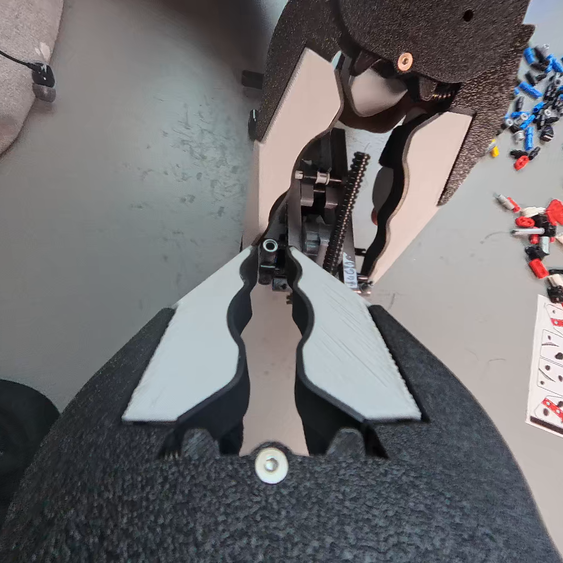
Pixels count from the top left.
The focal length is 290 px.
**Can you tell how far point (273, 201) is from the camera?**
It's about 14.7 cm away.

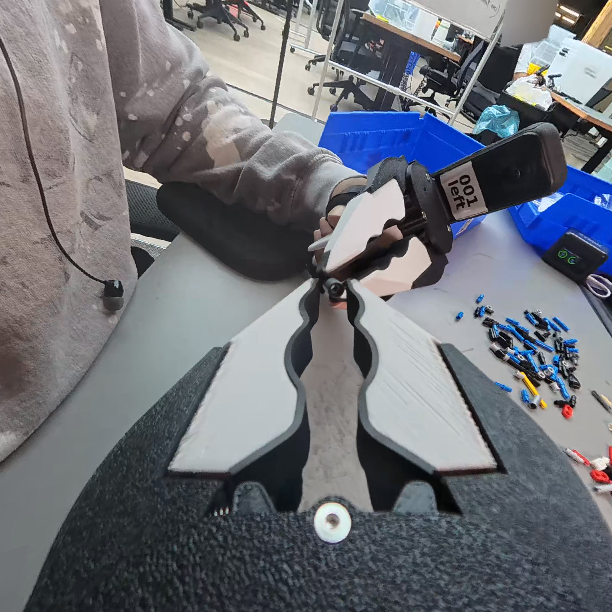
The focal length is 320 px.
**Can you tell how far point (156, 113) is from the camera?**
It's about 31.3 cm away.

